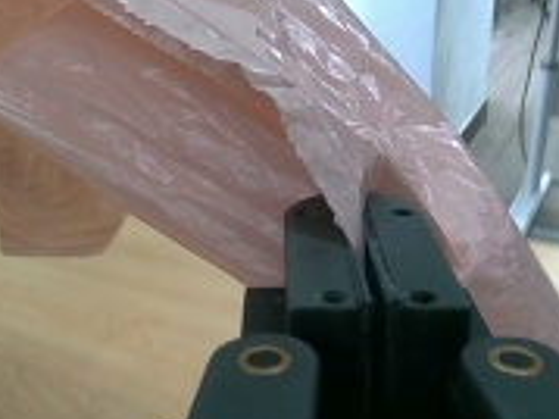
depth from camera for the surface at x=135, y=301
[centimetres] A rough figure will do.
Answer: 44
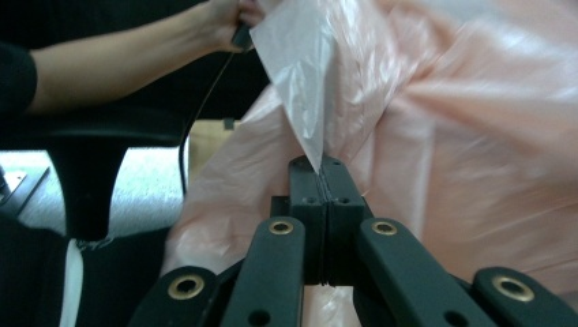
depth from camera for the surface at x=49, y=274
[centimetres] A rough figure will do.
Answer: 36
